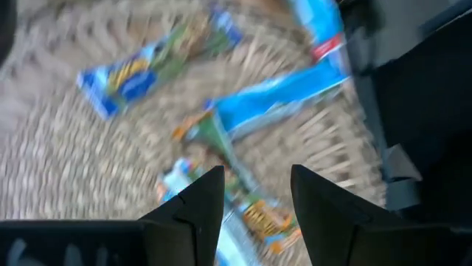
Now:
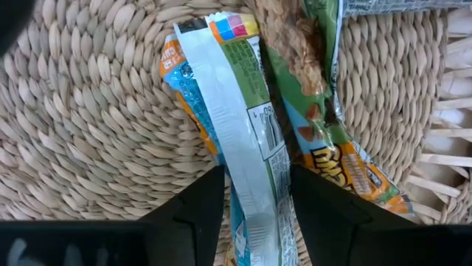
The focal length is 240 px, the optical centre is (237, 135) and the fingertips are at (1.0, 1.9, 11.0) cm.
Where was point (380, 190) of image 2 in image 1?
[288, 221]
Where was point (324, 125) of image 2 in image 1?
[244, 197]
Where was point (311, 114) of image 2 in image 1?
[235, 191]
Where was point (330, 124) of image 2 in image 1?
[246, 193]
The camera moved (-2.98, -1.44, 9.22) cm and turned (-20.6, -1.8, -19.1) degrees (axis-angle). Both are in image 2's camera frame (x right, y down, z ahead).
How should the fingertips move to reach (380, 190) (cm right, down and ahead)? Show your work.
In image 1: (288, 221)
Lens distortion: small
Without the rotation = (288, 221) rotated by (20.6, 1.8, 19.1) degrees = (277, 145)
Disparity in x = 277 - 380 = -103 px
Pixels from centre = 277 - 237 = 40 px
Depth = (focal length * move right - pixels from centre * move ahead) / disparity = (240 * (-2.98) - 40 * 9.22) / (-103) = (-715.2 - 368.8) / (-103) = -1084 / (-103) = 10.5 cm
Right of the camera = (x - centre x) * depth / focal length = (380 - 237) * 10.5 / 240 = 6.3 cm
Down from the camera = (y - centre y) * depth / focal length = (190 - 135) * 10.5 / 240 = 2.4 cm
From the fingertips = (right, down, depth) - fingertips = (6.3, 2.4, 10.5) - (1.0, 1.9, 11.0) = (5.3, 0.5, -0.5) cm
Between the fingers? no
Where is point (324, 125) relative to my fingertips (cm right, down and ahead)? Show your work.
In image 1: (244, 197)
Lens distortion: small
Without the rotation = (244, 197) rotated by (20.6, 1.8, 19.1) degrees = (245, 111)
Disparity in x = 245 - 324 = -79 px
Pixels from centre = 245 - 237 = 8 px
Depth = (focal length * move right - pixels from centre * move ahead) / disparity = (240 * (-2.98) - 8 * 9.22) / (-79) = (-715.2 - 73.76) / (-79) = -788.96 / (-79) = 10.0 cm
Right of the camera = (x - centre x) * depth / focal length = (324 - 237) * 10.0 / 240 = 3.6 cm
Down from the camera = (y - centre y) * depth / focal length = (125 - 135) * 10.0 / 240 = -0.4 cm
From the fingertips = (right, down, depth) - fingertips = (3.6, -0.4, 10.0) - (1.0, 1.9, 11.0) = (2.6, -2.3, -1.0) cm
Between the fingers? no
